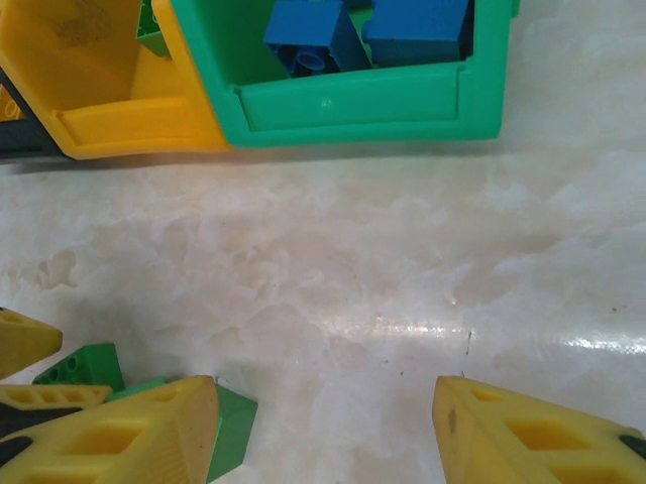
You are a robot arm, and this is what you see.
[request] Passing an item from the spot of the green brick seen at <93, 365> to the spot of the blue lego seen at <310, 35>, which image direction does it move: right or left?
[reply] Right.
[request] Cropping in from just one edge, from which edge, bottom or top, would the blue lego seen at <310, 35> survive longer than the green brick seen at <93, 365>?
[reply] Bottom.
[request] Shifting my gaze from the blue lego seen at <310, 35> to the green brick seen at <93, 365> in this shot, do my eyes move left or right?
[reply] Left.
